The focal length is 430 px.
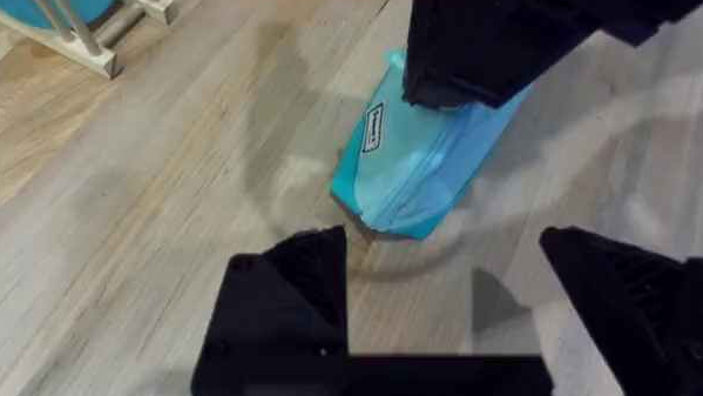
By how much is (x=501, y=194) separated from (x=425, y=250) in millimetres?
76

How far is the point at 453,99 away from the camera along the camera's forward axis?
178 millimetres

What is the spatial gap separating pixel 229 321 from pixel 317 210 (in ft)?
0.568

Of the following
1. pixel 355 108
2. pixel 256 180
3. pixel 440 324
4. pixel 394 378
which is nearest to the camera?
pixel 394 378

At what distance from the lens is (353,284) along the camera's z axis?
28.1 cm

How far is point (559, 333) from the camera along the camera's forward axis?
280mm

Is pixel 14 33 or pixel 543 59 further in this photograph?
pixel 14 33

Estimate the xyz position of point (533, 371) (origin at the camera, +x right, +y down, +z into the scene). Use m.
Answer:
(0.042, 0.040, 0.099)

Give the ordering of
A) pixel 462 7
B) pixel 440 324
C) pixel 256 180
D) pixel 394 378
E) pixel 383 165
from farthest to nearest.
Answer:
1. pixel 256 180
2. pixel 440 324
3. pixel 383 165
4. pixel 462 7
5. pixel 394 378

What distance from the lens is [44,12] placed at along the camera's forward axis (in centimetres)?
29.2

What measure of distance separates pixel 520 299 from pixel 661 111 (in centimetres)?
21.8

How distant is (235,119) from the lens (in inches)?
12.74

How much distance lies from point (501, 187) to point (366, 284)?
127 mm

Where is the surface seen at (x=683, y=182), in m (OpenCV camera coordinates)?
(0.259, -0.012, 0.336)

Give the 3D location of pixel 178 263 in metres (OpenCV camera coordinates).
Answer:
(-0.112, 0.043, 0.276)

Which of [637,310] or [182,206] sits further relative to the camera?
[182,206]

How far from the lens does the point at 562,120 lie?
35.0 centimetres

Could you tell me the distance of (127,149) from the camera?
30.5 centimetres

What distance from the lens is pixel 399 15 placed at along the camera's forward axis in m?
0.380

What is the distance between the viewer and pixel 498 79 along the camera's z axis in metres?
0.158

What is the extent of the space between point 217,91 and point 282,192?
0.329 ft

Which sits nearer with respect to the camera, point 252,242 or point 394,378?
point 394,378

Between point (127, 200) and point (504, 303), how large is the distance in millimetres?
264
